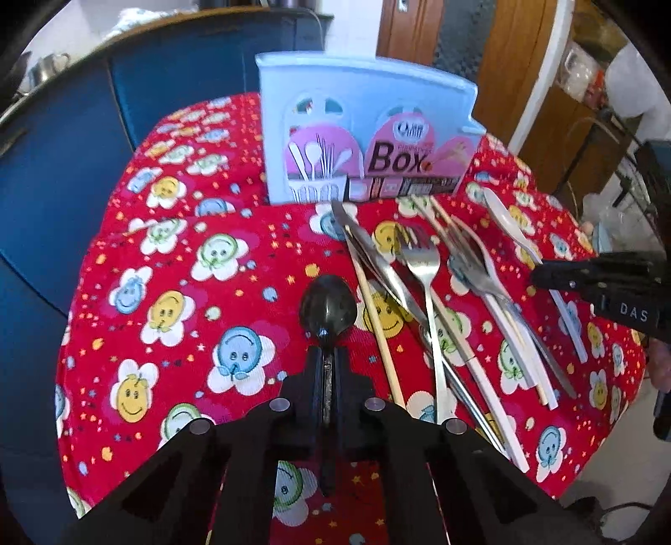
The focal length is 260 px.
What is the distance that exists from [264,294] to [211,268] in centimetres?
4.3

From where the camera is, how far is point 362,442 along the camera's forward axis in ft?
0.221

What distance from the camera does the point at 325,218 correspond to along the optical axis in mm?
185

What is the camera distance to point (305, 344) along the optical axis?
0.452ft

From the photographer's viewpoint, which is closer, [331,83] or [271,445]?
[271,445]

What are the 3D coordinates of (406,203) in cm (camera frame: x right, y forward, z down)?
(6.4, 20.2, -7.1)

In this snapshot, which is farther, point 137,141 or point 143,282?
point 137,141

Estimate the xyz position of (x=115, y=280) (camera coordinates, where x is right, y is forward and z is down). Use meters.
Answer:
(-0.163, 0.147, -0.005)

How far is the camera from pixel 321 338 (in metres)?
0.129

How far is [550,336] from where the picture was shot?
14.3 centimetres

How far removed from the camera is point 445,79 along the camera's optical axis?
0.121m

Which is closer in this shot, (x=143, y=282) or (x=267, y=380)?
(x=267, y=380)

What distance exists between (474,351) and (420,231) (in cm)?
9.2

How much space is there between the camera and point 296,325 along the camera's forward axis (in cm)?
14.3

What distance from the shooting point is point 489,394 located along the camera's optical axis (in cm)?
12.0

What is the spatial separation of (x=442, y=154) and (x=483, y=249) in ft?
0.281

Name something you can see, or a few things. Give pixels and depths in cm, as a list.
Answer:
- glossy black spoon [328, 305]: 13.3 cm
- knife [369, 251]: 16.6 cm
- box [365, 138]: 15.4 cm

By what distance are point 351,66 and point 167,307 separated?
0.611 feet
